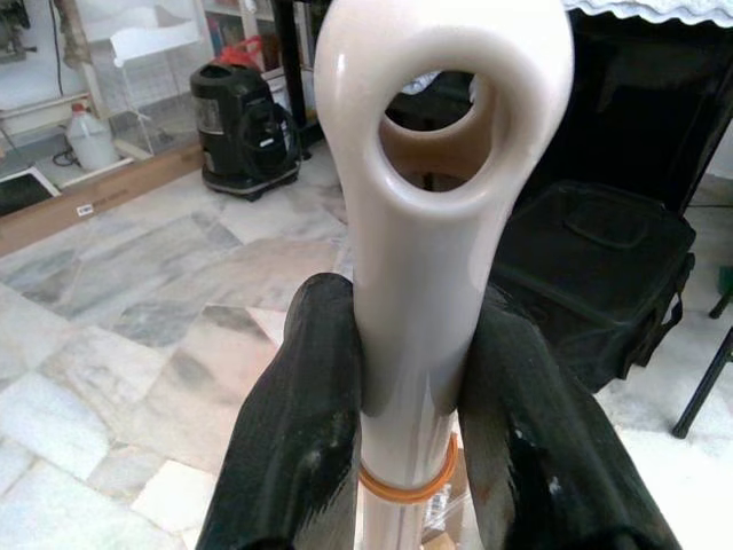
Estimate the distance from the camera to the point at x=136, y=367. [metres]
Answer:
1.045 m.
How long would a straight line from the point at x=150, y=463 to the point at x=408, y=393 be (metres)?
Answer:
0.960 m.
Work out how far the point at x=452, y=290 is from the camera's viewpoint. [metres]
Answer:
0.069 m.
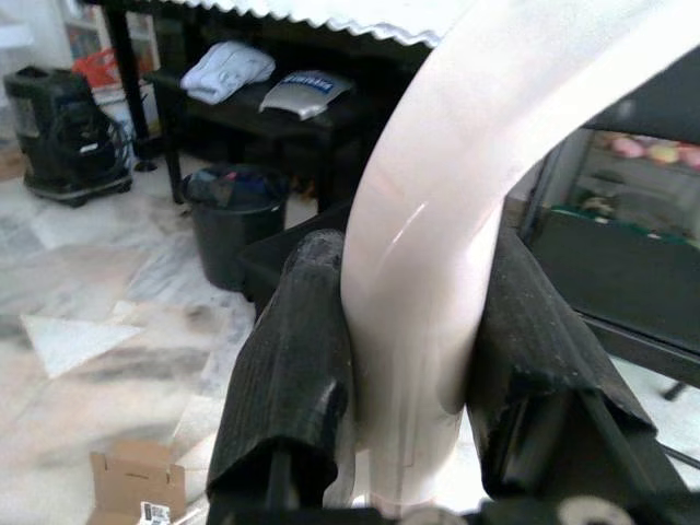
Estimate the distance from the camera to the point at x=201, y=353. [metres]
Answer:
0.976 m.
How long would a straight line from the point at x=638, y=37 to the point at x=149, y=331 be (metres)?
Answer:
1.098 m.
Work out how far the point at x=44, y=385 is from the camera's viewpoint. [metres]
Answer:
0.890 m.
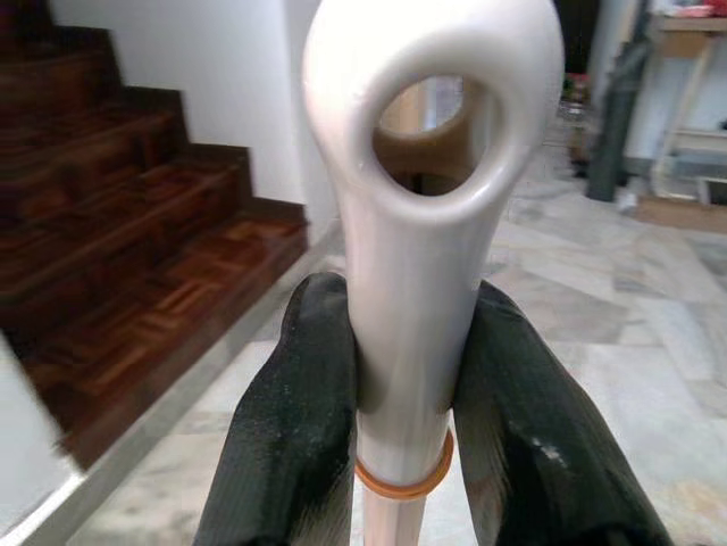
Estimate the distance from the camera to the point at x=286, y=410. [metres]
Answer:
0.061 m.
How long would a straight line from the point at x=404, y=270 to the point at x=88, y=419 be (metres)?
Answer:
0.916 m.
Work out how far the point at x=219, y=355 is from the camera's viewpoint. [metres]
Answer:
1.083 m.
